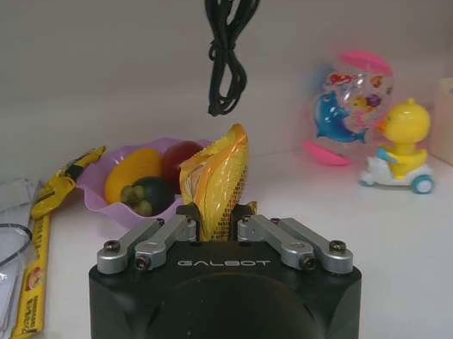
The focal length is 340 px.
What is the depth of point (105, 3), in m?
0.479
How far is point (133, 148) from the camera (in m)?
0.538
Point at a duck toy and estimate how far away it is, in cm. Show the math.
Position in the image: (398, 164)
Edges: (397, 185), (410, 99)
Span in the image = √((410 − 397)² + (185 − 99)²) = 87 px
Physical span ≈ 11.5 cm
Depth = focal length × physical span ÷ span in the image = 340 × 11.5 ÷ 87 = 44.9 cm
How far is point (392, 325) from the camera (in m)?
0.273
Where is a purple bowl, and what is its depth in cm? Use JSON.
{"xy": [91, 180], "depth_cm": 45.7}
